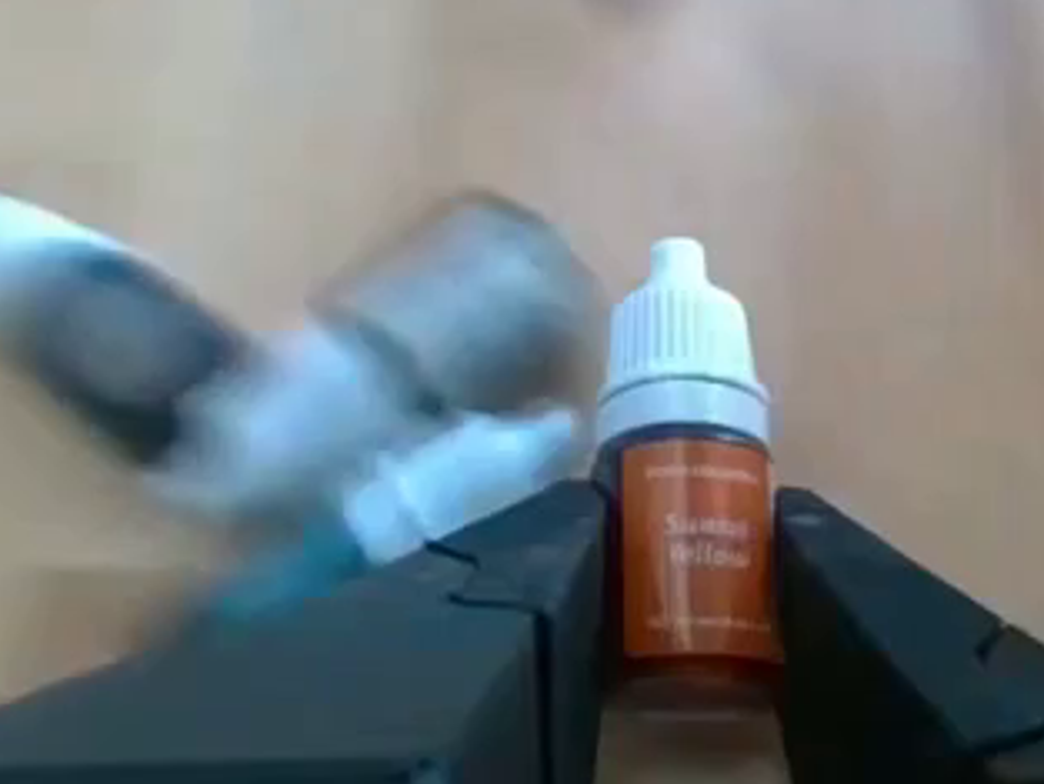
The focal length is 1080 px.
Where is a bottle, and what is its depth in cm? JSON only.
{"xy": [685, 398], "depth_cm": 10.3}
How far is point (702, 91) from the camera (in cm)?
15.7
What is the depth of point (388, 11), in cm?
17.4
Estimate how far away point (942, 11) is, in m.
0.161
